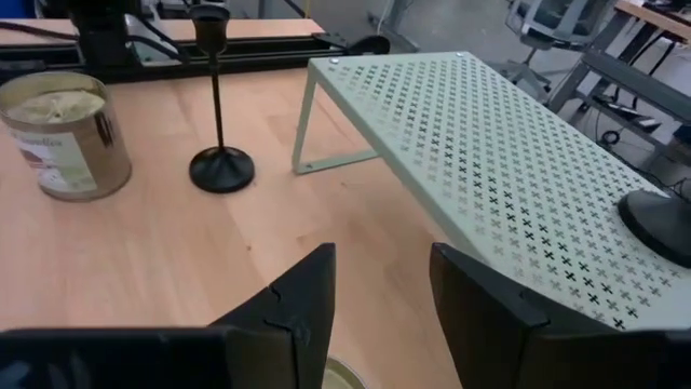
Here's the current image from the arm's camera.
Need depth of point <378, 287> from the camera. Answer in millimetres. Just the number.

324

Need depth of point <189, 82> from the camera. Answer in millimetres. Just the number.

479

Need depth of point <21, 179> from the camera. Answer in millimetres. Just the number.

320

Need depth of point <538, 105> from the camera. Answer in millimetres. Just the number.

346

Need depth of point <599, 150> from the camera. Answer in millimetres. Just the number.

313

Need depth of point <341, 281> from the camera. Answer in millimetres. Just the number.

320

